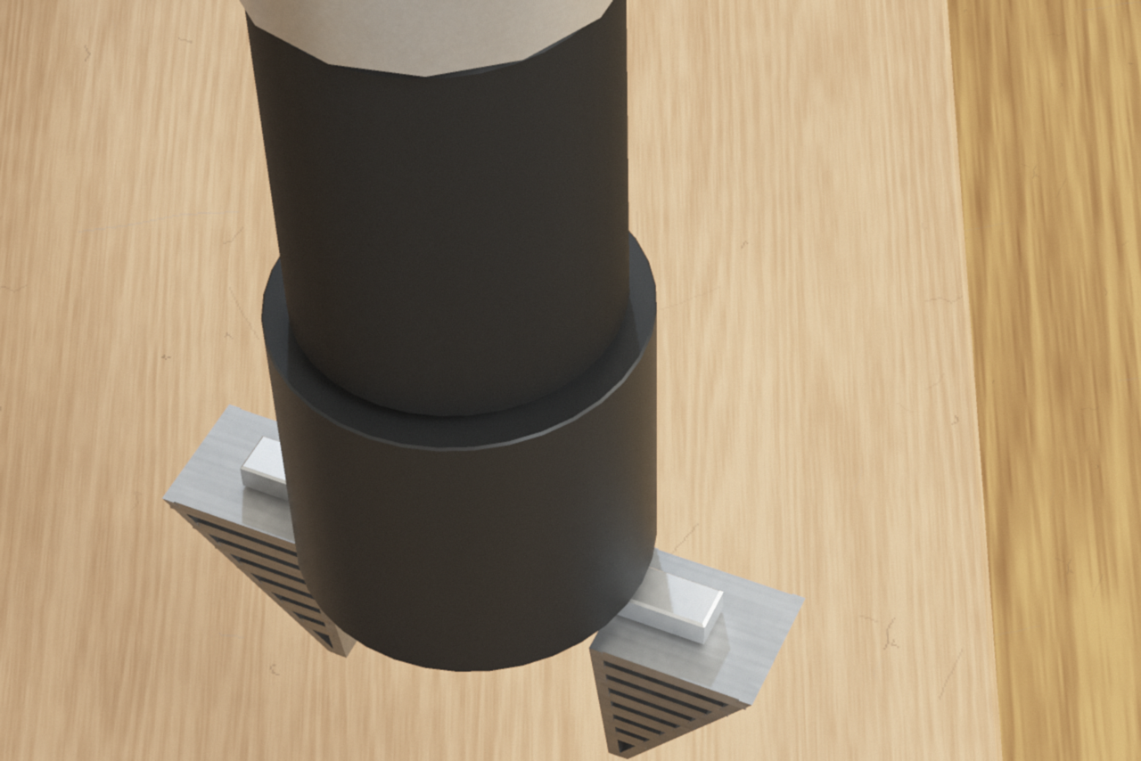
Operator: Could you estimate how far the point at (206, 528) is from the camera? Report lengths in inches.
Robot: 21.2 inches.
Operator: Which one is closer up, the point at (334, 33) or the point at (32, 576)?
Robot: The point at (334, 33).
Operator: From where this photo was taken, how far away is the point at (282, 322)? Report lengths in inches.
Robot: 18.6 inches.
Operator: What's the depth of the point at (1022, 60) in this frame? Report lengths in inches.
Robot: 65.8 inches.
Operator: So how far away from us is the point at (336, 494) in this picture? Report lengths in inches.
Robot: 18.6 inches.
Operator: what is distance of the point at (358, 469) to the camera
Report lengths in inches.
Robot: 18.2 inches.
